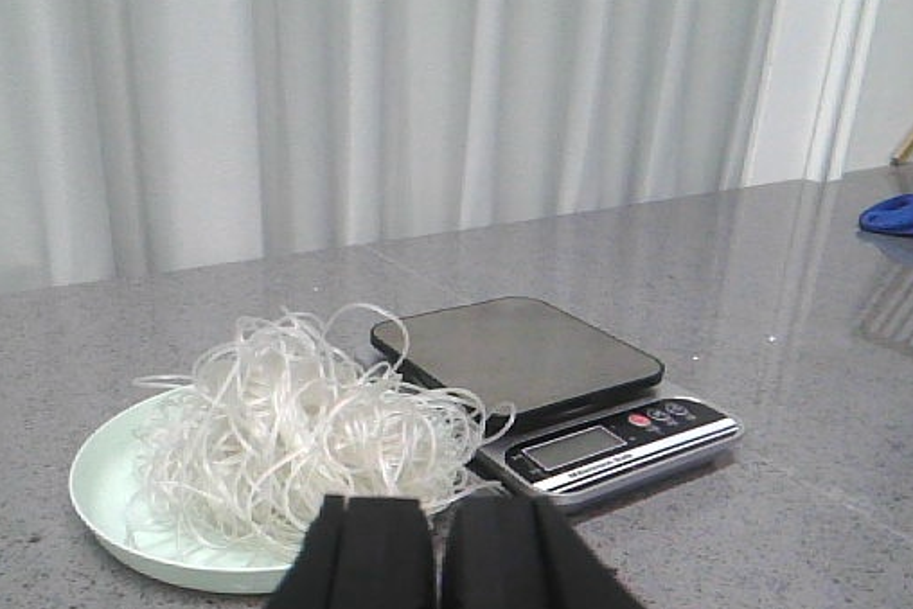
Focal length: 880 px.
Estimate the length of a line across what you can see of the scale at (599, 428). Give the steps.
Real size ≈ 17.8 cm
Edges: (408, 336), (677, 470)
Size in the image = √((677 - 408)² + (470 - 336)²) = 301 px
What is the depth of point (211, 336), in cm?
62.9
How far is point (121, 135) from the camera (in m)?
0.734
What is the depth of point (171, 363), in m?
0.584
